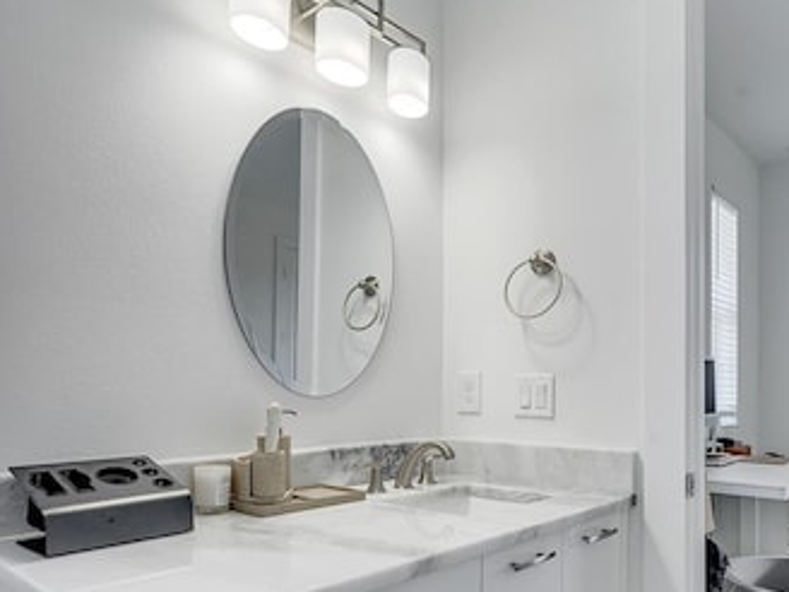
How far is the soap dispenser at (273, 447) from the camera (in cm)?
143.2
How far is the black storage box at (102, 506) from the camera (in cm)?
112.3
